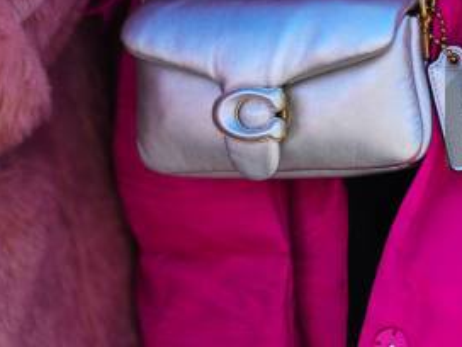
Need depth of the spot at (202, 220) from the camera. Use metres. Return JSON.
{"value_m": 1.361}
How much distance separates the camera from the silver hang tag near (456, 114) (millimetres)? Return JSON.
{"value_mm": 1275}
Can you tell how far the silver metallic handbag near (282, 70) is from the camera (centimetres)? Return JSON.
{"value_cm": 126.0}
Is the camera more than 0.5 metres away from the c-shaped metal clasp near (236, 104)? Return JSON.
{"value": true}
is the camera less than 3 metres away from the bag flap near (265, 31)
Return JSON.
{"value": true}
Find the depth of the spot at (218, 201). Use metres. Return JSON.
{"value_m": 1.354}
